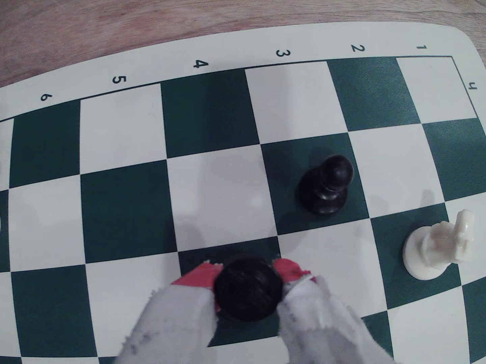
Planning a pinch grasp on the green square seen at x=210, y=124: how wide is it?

0.036 metres

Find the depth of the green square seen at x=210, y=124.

0.166 metres

